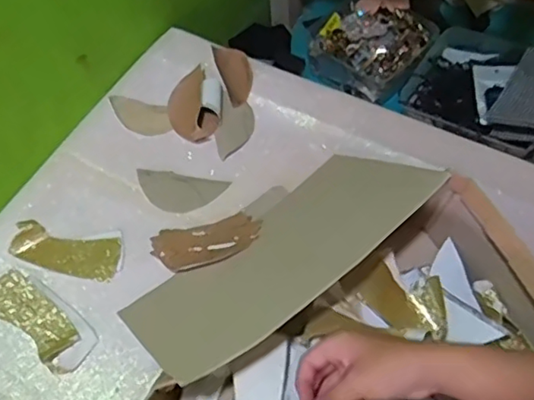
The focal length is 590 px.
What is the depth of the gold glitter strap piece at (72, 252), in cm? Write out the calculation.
Edges: (11, 241), (121, 261)
Physical size ≈ 12.4 cm
Size in pixels = √((121 − 11)² + (261 − 241)²) = 112 px
Depth = focal length × physical size ÷ size in pixels = 590 × 12.4 ÷ 112 = 65.3 cm
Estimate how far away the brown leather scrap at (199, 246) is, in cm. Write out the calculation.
Edges: (152, 254), (260, 229)
Physical size ≈ 12.2 cm
Size in pixels = √((260 − 152)² + (254 − 229)²) = 111 px
Depth = focal length × physical size ÷ size in pixels = 590 × 12.2 ÷ 111 = 64.8 cm
